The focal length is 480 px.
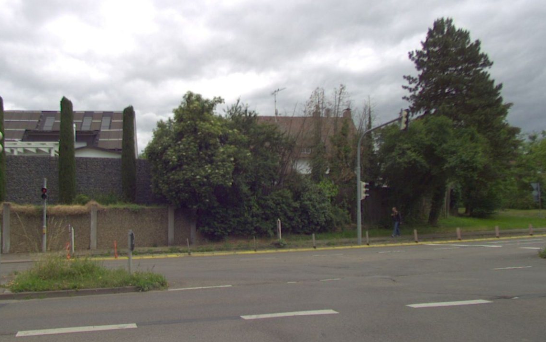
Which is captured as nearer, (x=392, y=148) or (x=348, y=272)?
(x=348, y=272)

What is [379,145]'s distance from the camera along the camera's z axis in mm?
32627

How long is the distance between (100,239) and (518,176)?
157ft

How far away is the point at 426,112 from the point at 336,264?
25.9 meters

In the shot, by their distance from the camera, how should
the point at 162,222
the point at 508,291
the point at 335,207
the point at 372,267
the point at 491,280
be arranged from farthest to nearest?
the point at 335,207, the point at 162,222, the point at 372,267, the point at 491,280, the point at 508,291

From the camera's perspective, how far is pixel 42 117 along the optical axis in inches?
1978

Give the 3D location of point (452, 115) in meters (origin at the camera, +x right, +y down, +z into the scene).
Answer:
(12.13, -3.64, 35.48)

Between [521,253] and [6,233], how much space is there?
21.3m

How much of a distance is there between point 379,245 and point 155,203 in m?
12.4

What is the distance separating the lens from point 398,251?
19.9 metres

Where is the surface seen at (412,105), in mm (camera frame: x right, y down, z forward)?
(9814, -4523, 36637)

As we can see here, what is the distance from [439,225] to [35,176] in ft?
94.8

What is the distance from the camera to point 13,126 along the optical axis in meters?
48.0

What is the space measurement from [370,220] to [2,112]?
24717 mm

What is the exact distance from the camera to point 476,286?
32.2ft

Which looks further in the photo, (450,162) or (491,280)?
(450,162)

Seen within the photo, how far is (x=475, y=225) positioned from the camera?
40.3 m

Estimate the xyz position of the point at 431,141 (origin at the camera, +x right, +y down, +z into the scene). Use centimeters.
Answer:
(964, -174, 3171)

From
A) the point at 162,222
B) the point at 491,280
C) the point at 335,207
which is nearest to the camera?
the point at 491,280

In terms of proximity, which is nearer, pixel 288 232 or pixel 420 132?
pixel 288 232

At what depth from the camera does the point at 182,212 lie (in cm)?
2503

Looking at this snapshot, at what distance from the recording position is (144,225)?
24.0m

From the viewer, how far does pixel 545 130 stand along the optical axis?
211ft
